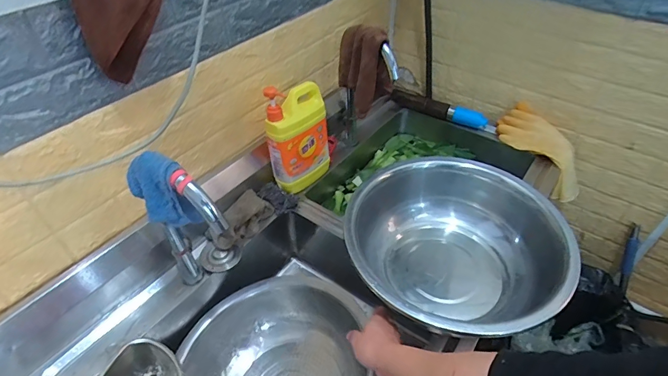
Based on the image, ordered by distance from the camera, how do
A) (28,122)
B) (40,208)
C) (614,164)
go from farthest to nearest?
(614,164) > (40,208) > (28,122)

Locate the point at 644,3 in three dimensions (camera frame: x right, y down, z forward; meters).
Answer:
(0.618, -0.367, 0.791)

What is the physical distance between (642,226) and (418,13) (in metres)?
0.82

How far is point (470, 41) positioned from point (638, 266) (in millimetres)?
779

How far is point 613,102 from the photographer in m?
0.92

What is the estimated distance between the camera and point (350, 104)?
0.97 m

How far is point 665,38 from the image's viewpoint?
0.79 meters

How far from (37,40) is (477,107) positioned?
1.01m

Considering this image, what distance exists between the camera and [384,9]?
100.9 cm

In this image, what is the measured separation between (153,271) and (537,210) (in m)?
0.73

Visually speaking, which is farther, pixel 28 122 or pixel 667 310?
pixel 667 310

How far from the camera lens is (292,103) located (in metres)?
0.81

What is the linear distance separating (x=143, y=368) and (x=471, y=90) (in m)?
1.03

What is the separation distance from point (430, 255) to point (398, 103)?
555 millimetres

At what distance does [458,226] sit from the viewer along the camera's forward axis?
2.670ft

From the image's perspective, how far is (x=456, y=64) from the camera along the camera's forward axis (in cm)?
113.5

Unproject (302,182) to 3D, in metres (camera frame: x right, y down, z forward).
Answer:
(-0.071, -0.012, 0.895)

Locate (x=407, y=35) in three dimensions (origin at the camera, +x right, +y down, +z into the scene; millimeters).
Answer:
(210, -437, 1141)

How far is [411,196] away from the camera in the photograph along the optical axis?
803mm

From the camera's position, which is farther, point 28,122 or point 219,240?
point 219,240

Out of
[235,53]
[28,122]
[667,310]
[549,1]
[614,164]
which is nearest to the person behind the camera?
[28,122]

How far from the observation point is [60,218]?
2.006 feet
